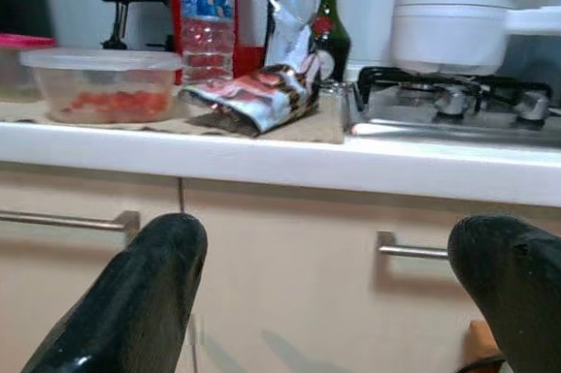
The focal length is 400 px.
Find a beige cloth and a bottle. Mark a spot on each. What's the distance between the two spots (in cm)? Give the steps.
Beige cloth: at (320, 127), depth ≈ 38.3 cm
Bottle: at (208, 31), depth ≈ 48.9 cm
Gap across the image ≈ 19.1 cm
Depth gap = 48.9 - 38.3 = 10.6 cm
Distance = sqrt(gap across the image^2 + depth gap^2) = sqrt(19.1^2 + 10.6^2) = 21.8 cm
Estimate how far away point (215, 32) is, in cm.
49.5
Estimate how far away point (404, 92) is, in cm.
52.7
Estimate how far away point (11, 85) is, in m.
0.454
